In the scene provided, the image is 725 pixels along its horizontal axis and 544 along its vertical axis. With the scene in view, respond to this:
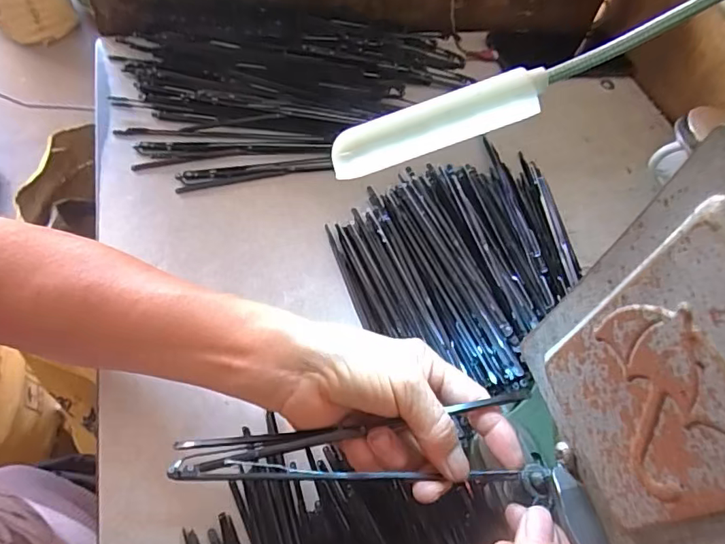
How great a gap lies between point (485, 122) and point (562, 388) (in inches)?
4.07

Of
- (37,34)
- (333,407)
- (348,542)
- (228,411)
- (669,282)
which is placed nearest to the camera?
(669,282)

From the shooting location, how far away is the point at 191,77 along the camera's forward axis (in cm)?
47.3

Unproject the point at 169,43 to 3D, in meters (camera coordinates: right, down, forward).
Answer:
(-0.185, -0.219, 0.496)

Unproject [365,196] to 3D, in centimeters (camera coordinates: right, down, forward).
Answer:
(0.3, -6.4, 43.9)

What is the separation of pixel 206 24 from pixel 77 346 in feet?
1.201

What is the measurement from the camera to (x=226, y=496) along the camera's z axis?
0.978ft

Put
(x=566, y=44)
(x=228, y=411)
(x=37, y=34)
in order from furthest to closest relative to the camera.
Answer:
(x=37, y=34) > (x=566, y=44) > (x=228, y=411)

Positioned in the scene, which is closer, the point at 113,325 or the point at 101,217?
the point at 113,325

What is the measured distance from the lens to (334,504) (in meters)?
0.301

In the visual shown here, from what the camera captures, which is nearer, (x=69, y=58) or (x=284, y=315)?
(x=284, y=315)

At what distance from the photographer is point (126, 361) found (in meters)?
0.281

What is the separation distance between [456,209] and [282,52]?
0.240 meters

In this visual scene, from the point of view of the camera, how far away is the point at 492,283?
1.278 ft

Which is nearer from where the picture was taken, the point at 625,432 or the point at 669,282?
the point at 669,282

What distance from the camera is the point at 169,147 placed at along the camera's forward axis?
0.441 metres

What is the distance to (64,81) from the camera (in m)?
1.562

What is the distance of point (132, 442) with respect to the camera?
313 millimetres

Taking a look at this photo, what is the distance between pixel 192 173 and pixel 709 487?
1.308ft

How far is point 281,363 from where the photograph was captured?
0.252 metres

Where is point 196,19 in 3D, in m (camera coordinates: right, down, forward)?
(-0.163, -0.249, 0.511)

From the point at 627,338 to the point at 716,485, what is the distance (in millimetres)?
42
